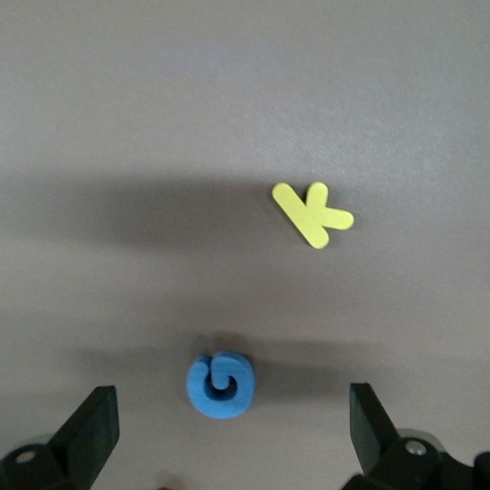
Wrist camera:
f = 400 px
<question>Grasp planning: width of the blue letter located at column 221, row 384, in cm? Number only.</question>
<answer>3.3</answer>
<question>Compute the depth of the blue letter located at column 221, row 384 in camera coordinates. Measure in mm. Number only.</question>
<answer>185</answer>
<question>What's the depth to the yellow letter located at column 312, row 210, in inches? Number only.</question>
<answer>6.8</answer>
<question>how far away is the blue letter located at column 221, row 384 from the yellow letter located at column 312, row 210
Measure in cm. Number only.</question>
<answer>9.1</answer>
